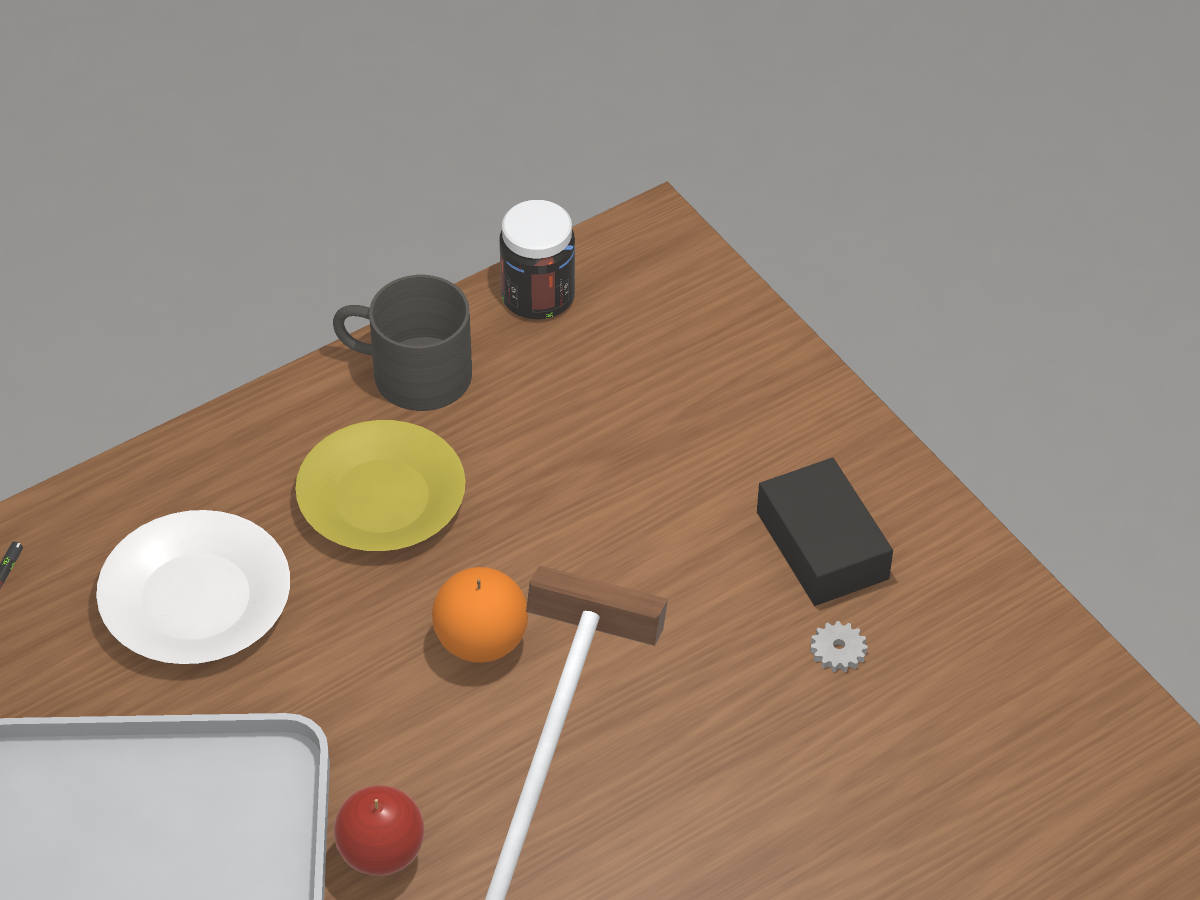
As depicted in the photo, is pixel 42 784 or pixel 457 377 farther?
pixel 457 377

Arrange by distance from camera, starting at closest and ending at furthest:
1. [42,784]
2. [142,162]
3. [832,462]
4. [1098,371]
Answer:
[42,784]
[832,462]
[1098,371]
[142,162]

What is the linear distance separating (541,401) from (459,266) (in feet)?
4.66

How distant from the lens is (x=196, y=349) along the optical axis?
3788mm

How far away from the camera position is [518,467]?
2443 mm

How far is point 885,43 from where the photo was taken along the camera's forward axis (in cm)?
418.3

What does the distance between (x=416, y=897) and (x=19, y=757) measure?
34.2cm

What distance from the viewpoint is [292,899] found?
2164 millimetres

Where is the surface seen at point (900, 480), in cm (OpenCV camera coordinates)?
(25.8, 2.6, 243.6)

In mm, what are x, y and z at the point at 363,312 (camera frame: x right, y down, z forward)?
(-205, -119, 2462)

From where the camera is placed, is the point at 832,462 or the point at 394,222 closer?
the point at 832,462

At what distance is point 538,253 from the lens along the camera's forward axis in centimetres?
248.4

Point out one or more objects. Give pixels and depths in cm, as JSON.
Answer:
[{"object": "jar", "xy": [537, 259], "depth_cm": 249.2}, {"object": "plate", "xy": [193, 587], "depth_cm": 235.3}]

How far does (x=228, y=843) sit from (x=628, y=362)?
59.1cm

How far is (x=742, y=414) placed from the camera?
2483mm

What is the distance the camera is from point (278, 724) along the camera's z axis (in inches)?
88.73

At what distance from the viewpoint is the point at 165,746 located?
7.391ft

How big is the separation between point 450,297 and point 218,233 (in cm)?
150.8
